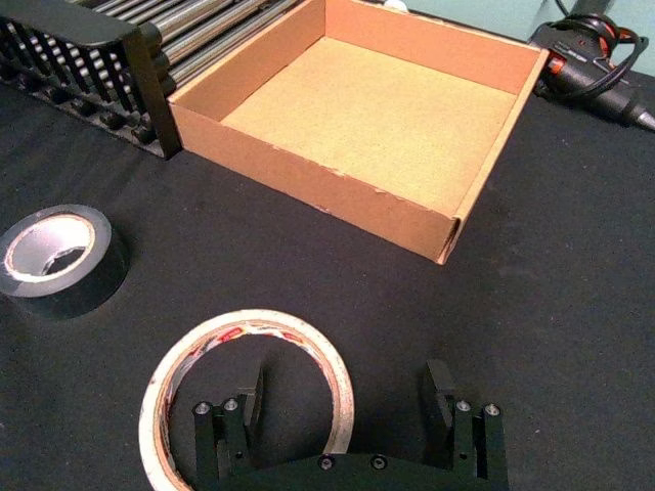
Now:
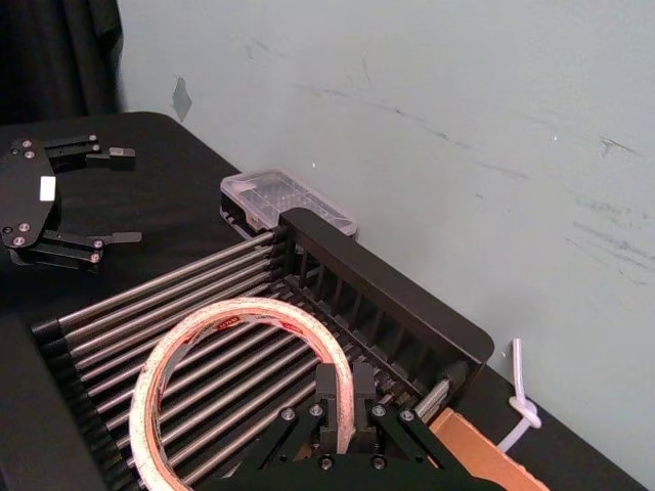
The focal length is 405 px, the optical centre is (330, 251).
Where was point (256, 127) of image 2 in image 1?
out of view
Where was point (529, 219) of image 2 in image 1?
out of view
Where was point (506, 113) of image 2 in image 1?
out of view
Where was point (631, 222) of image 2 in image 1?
out of view
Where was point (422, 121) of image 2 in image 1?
out of view
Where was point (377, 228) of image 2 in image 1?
out of view
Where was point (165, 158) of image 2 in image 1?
out of view
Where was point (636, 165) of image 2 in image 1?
out of view
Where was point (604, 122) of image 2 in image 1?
out of view
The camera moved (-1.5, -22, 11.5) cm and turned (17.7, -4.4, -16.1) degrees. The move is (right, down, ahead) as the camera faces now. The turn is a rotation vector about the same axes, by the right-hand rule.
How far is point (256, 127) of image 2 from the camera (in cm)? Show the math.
Same point in image 1: out of view, so can't triangulate
Depth ≈ 57.2 cm
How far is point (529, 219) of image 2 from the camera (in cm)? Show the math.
Same point in image 1: out of view, so can't triangulate
Depth ≈ 32.2 cm
